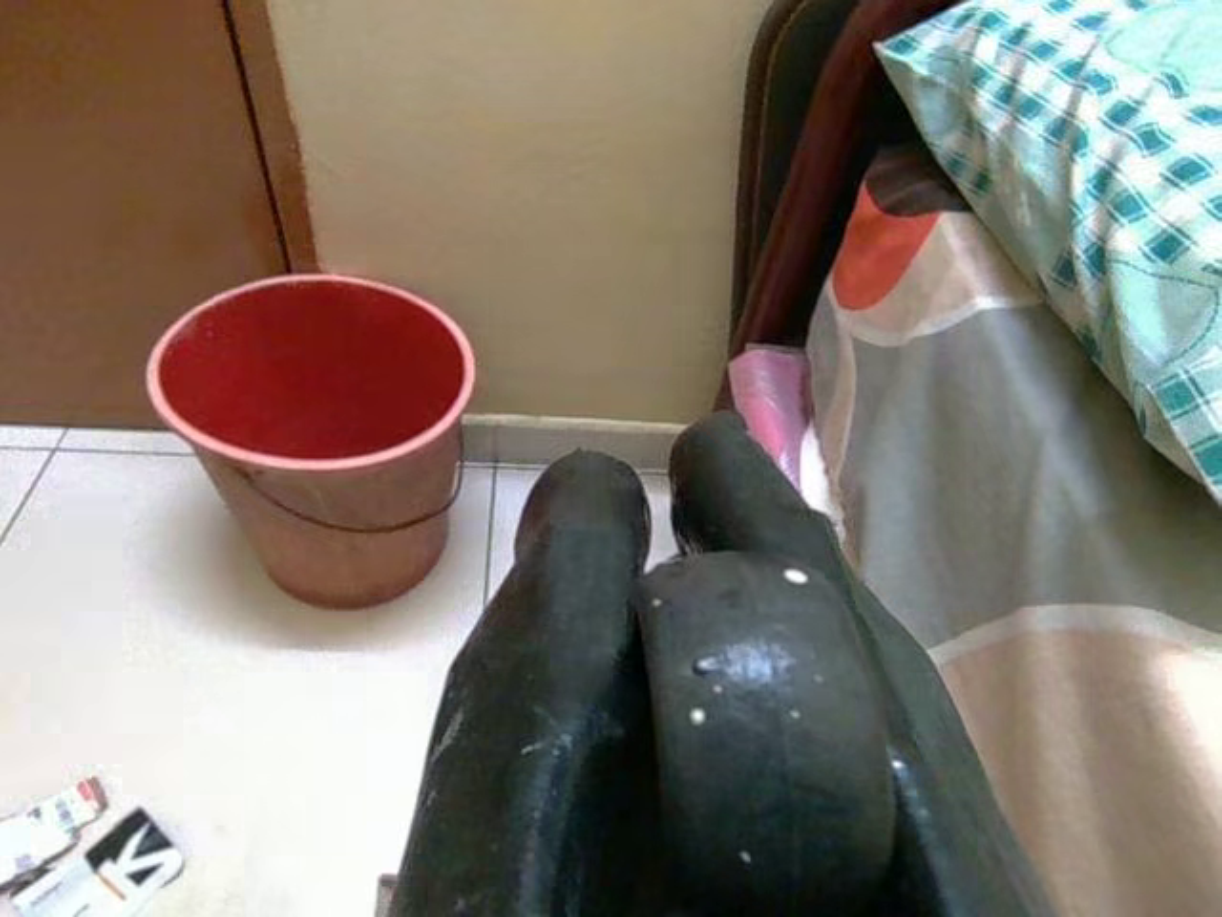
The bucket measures 272 mm across.
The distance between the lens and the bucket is 885 mm.
